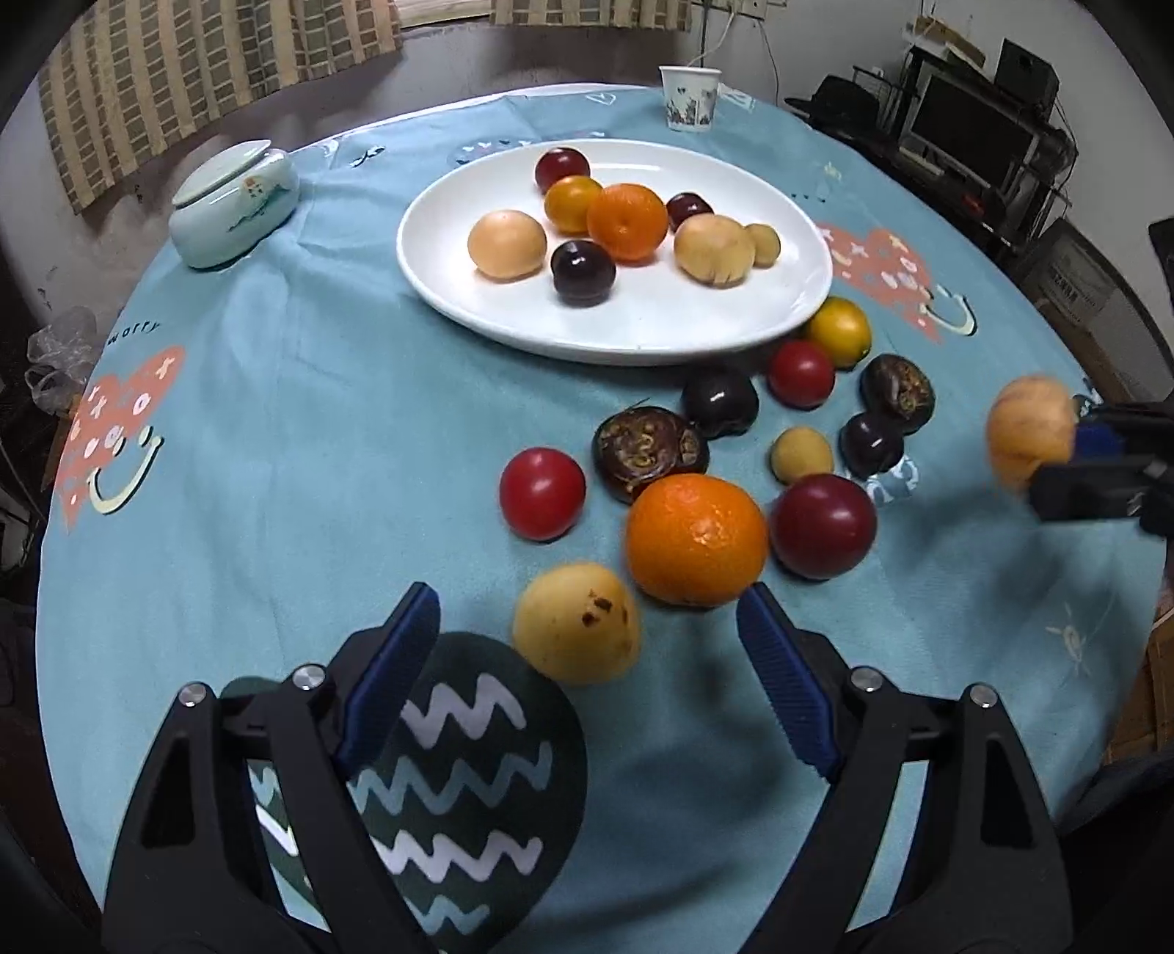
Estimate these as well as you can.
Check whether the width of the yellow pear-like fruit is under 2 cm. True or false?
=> False
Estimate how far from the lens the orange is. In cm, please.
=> 12.3 cm
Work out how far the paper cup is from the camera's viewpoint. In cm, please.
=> 37.0 cm
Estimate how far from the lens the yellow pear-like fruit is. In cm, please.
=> 11.4 cm
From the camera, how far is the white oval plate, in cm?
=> 21.2 cm
